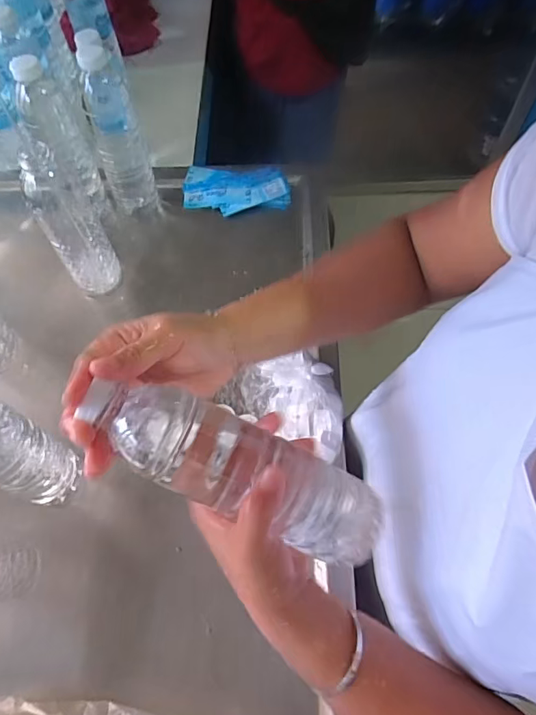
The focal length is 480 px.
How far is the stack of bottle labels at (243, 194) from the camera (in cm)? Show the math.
Edge pixels: (182, 192), (290, 192)
Real size ~ 15.6 cm
Size in the image = 290 - 182 = 108 px
Depth = focal length * real size / size in the image = 480 * 15.6 / 108 = 69.3 cm
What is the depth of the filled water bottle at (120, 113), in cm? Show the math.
Edge pixels: (91, 31), (143, 213)
Real size ~ 24.0 cm
Size in the image = sqrt((143 - 91)**2 + (213 - 31)**2) = 189 px
Depth = focal length * real size / size in the image = 480 * 24.0 / 189 = 61.0 cm
